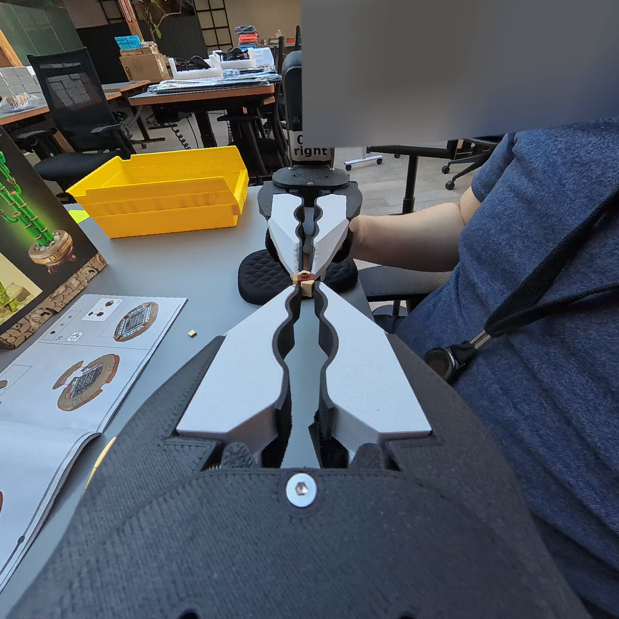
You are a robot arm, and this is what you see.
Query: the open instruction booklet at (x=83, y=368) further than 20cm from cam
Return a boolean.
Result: True
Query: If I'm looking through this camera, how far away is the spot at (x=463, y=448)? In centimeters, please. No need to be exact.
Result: Approx. 6cm
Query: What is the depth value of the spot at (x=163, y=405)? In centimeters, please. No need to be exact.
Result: Approx. 7cm
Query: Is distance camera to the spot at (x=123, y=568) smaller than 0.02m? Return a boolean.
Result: False
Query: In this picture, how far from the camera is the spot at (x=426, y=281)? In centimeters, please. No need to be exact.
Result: Approx. 48cm
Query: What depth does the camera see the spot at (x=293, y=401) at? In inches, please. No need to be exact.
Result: Approx. 11in
